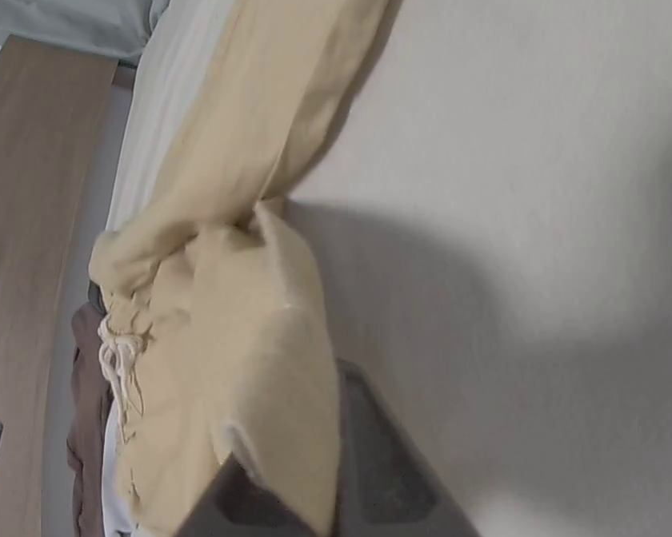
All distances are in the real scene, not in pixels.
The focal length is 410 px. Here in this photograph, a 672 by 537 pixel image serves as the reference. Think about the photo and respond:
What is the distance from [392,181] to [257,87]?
0.067 metres

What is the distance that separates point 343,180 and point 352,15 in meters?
0.061

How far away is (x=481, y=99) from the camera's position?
0.102 metres

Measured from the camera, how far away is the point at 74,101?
3.443ft

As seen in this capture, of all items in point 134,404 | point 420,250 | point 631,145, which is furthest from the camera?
point 134,404

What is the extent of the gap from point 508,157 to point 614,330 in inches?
1.84

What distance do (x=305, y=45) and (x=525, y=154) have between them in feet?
0.288

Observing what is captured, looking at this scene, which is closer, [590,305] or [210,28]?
[590,305]

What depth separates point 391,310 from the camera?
13.0cm

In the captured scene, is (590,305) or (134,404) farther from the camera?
(134,404)

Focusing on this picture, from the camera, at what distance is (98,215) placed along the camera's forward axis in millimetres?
1019

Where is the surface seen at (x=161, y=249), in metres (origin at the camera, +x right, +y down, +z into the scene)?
(-0.098, -0.007, 0.226)

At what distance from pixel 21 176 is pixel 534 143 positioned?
121.8cm

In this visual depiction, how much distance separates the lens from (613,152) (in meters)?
0.073

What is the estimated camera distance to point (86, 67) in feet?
3.574

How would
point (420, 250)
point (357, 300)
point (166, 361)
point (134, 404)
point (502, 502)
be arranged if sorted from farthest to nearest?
point (134, 404), point (166, 361), point (357, 300), point (420, 250), point (502, 502)

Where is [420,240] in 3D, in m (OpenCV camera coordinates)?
(0.025, -0.008, 0.121)

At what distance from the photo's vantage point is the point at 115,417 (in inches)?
16.14

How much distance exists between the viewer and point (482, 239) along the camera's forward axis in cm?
10.3

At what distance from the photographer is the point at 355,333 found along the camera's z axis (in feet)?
0.472

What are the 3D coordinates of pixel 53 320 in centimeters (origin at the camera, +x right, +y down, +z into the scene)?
(-64.9, 15.6, 87.2)

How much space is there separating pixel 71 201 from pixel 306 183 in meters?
1.062

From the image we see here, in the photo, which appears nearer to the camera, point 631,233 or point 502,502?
point 631,233
